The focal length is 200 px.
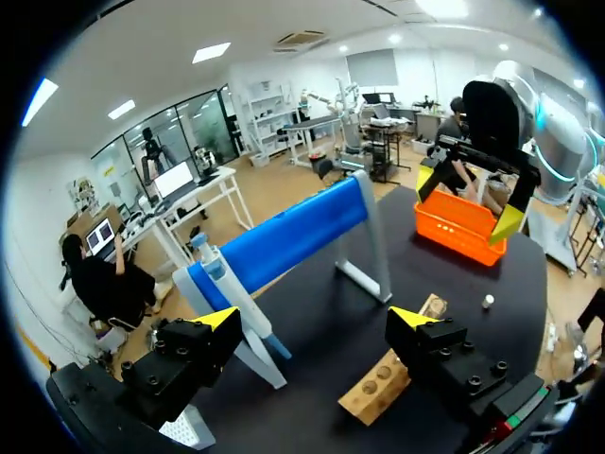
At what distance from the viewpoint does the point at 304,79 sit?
4.054m

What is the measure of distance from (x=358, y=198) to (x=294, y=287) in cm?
29.0

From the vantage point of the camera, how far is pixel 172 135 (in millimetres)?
3796

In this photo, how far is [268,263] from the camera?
0.244 m

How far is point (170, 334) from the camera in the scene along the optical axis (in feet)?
0.193

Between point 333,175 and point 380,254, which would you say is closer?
point 380,254

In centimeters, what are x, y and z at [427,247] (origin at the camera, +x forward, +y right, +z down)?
(49.4, 32.2, 3.0)

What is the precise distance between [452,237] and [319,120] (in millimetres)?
3390

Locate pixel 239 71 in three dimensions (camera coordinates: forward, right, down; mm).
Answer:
(3081, -1601, -3646)

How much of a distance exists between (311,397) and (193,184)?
1.791 meters

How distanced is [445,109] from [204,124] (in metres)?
6.227

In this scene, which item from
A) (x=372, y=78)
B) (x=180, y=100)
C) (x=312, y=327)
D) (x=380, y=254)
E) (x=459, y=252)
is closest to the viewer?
(x=380, y=254)

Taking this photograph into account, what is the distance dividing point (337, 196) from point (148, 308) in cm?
214.2

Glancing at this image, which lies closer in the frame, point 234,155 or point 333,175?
point 333,175

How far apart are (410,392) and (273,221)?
36.7 centimetres

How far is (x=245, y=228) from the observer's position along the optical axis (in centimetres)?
220.4

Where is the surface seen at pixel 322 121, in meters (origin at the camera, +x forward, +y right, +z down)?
(2.972, 0.177, -1.930)

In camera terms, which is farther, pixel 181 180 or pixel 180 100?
pixel 180 100

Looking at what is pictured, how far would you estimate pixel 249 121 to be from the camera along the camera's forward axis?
3865 mm

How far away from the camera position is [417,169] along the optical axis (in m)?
2.586

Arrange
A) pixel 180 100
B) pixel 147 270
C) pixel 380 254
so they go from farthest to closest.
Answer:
pixel 180 100
pixel 147 270
pixel 380 254

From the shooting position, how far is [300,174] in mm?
3144

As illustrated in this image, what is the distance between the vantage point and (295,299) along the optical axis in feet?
1.505
